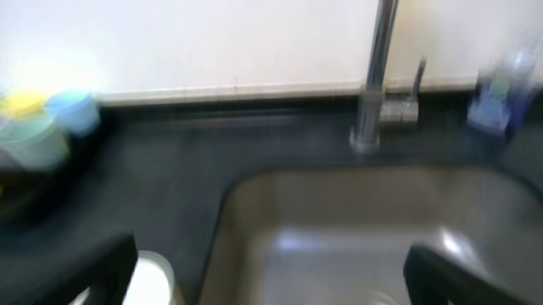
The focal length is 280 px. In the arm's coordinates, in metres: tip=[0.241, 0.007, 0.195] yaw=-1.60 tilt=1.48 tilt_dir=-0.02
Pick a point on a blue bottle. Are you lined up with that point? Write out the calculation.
Blue bottle: at (502, 91)
Spot straight below the gripper: below the picture
Error right in the picture: about 0.269 m
Error up in the picture: about 0.283 m
Picture right, in the arm's axes = (cos(yaw), sin(yaw)) = (cos(-1.60), sin(-1.60)) = (-0.029, -1.000)
Picture up, in the arm's axes = (-sin(yaw), cos(yaw)) = (1.000, -0.029)
Move = error right * picture right + error up * picture up = 0.269 * (-0.029, -1.000) + 0.283 * (1.000, -0.029) = (0.275, -0.277) m
Target = tip + move = (0.241, 0.007) + (0.275, -0.277) = (0.516, -0.270) m
Distance to move = sqrt(0.275^2 + (-0.277)^2) = 0.390 m
Lined up (within 0.02 m)? 0.390 >= 0.02, so no
